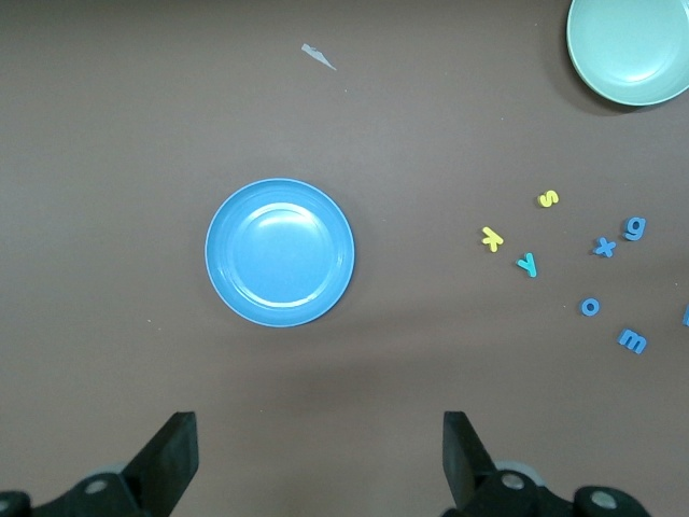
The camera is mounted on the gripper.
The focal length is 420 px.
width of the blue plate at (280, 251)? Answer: Close to 198 mm.
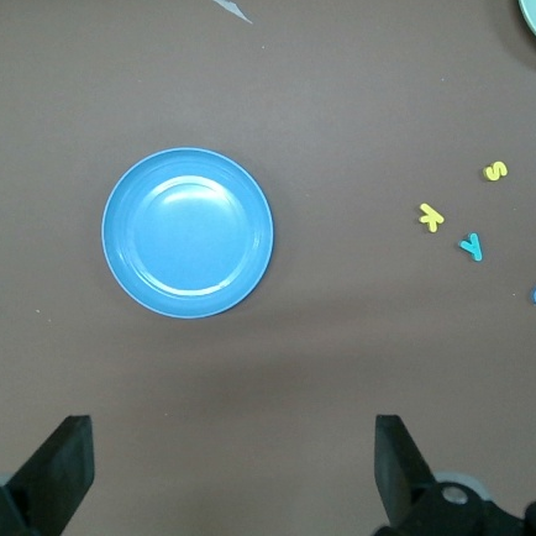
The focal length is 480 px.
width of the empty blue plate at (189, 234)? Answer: Close to 198 mm.
